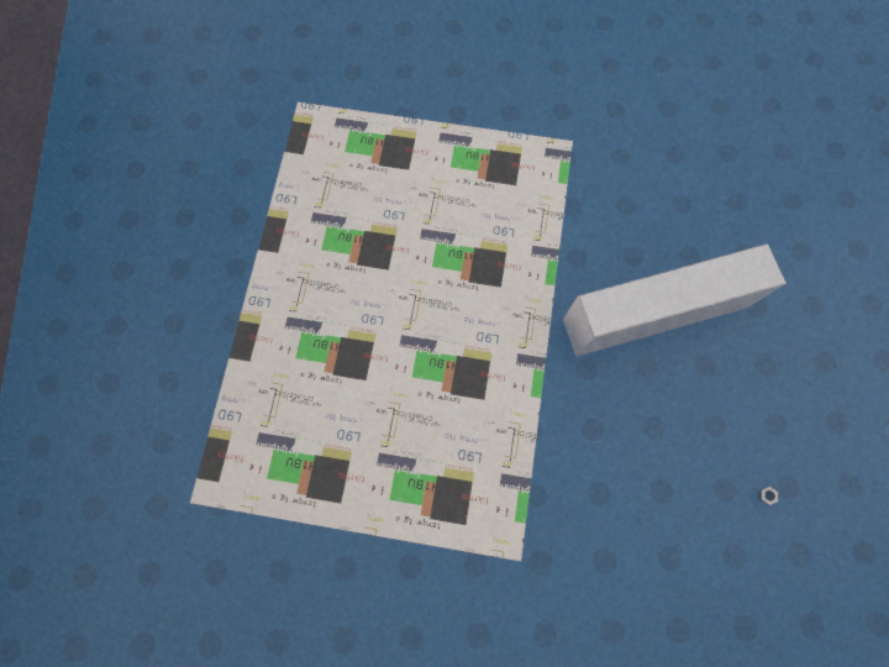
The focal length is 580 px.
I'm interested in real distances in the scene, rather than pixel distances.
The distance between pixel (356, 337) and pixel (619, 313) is 17.1 cm.
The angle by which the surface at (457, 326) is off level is 0°.
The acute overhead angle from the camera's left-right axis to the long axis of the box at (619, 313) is 16°.
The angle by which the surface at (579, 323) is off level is 90°.
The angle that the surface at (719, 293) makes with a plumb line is 89°.
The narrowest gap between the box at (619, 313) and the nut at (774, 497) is 11.2 cm.
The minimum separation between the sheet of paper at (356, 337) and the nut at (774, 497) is 14.2 cm.
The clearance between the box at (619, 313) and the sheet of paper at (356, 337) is 0.8 cm.
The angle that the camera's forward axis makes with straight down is 15°.
